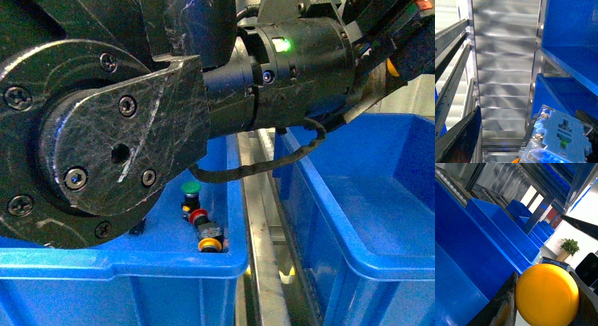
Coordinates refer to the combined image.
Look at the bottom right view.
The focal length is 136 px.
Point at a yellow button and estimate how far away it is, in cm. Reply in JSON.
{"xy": [547, 294], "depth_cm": 7.8}
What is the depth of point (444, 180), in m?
0.958
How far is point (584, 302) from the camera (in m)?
0.079
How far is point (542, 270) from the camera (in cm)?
8.2
